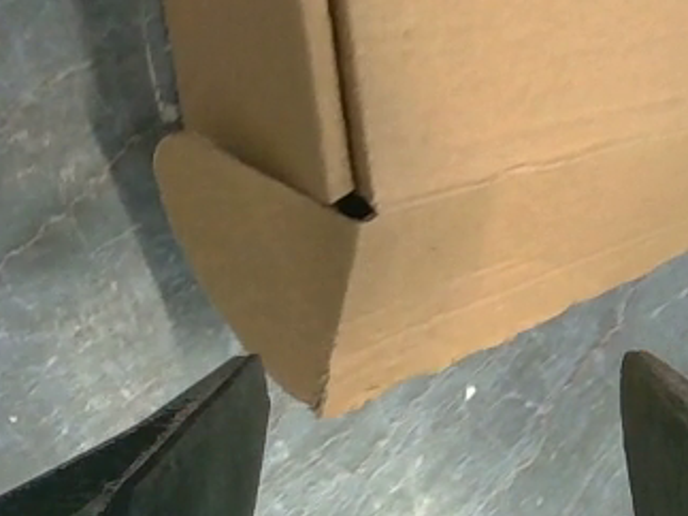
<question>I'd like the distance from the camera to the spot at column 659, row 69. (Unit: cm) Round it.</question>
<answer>Around 21 centimetres.</answer>
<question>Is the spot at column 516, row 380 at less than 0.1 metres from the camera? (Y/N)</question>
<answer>N</answer>
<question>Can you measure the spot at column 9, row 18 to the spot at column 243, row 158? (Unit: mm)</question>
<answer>I get 56 millimetres.</answer>
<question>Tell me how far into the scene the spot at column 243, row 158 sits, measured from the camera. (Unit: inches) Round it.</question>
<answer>7 inches, roughly.</answer>
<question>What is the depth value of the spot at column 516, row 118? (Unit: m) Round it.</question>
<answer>The spot at column 516, row 118 sits about 0.18 metres away.</answer>
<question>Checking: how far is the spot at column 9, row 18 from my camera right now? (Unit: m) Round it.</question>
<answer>Estimated at 0.18 metres.</answer>
